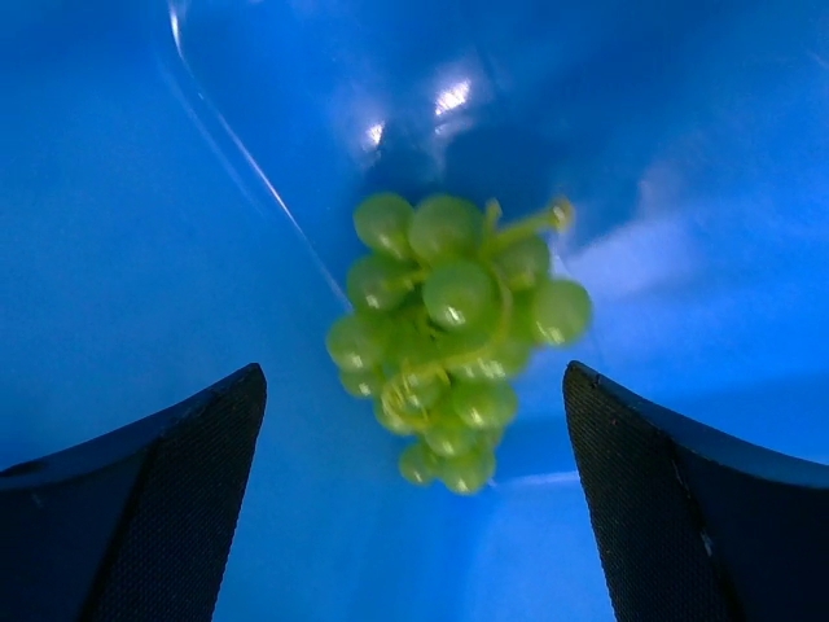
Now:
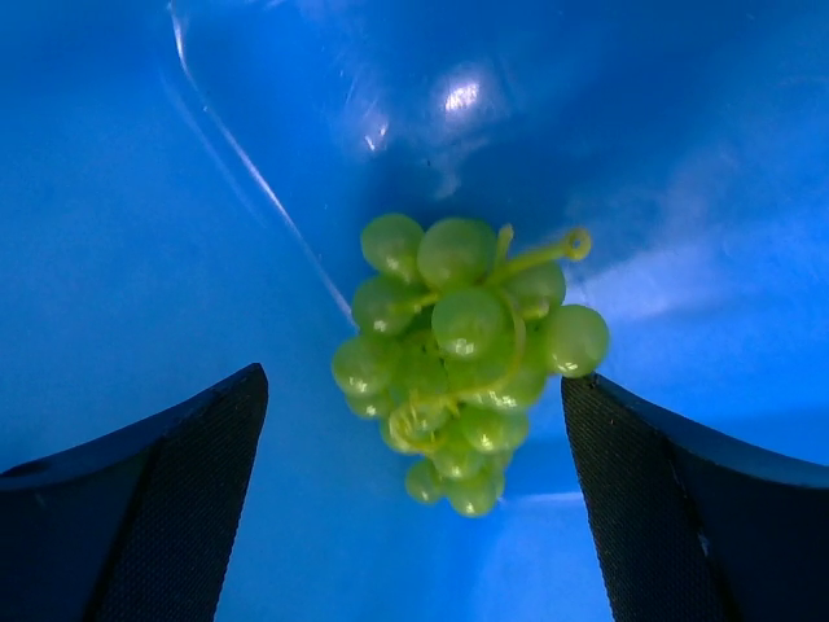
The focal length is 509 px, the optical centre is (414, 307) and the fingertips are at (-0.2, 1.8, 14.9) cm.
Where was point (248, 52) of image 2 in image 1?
[245, 44]
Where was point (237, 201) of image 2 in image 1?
[234, 189]
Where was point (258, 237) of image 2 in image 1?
[254, 224]
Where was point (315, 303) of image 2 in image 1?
[309, 291]
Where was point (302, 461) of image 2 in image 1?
[298, 443]
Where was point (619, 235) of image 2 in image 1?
[599, 211]
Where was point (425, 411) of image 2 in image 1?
[416, 383]
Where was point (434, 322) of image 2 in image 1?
[425, 295]
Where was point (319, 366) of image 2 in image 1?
[314, 351]
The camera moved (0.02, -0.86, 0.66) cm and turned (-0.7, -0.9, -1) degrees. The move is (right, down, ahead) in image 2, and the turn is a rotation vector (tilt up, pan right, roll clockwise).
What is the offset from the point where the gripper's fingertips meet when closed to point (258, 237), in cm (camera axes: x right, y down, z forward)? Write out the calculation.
Match in image 1: (254, 224)
Lens distortion: small
Corrected for the turn = (254, 224) rotated by (0.7, 0.9, 1) degrees = (264, 215)
Disparity in y = 215 - 237 = -22 px
Pixels from centre = 215 - 307 = -92 px
Depth = (focal length · move down - pixels from centre · move ahead) / disparity = (509 · (-0.86) - (-92) · 0.66) / (-22) = (-437.74 - (-60.72)) / (-22) = -377.02 / (-22) = 17.1 cm
Right of the camera = (x - centre x) · depth / focal length = (258 - 414) · 17.1 / 509 = -5.2 cm
Down from the camera = (y - centre y) · depth / focal length = (237 - 307) · 17.1 / 509 = -2.4 cm
Offset = (right, down, depth) - fingertips = (-5.2, -2.4, 17.1) - (-0.2, 1.8, 14.9) = (-5.0, -4.2, 2.2) cm
If I closed now, would that point be between the fingertips? no
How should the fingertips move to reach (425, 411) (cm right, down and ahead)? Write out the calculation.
Match in image 1: (416, 383)
Lens distortion: small
Corrected for the turn = (416, 383) rotated by (0.7, 0.9, 1) degrees = (423, 377)
Disparity in y = 377 - 411 = -34 px
Pixels from centre = 377 - 307 = 70 px
Depth = (focal length · move down - pixels from centre · move ahead) / disparity = (509 · (-0.86) - 70 · 0.66) / (-34) = (-437.74 - 46.2) / (-34) = -483.94 / (-34) = 14.2 cm
Right of the camera = (x - centre x) · depth / focal length = (425 - 414) · 14.2 / 509 = 0.3 cm
Down from the camera = (y - centre y) · depth / focal length = (411 - 307) · 14.2 / 509 = 2.9 cm
Offset = (right, down, depth) - fingertips = (0.3, 2.9, 14.2) - (-0.2, 1.8, 14.9) = (0.5, 1.1, -0.7) cm
If I closed now, would that point be between the fingertips? yes
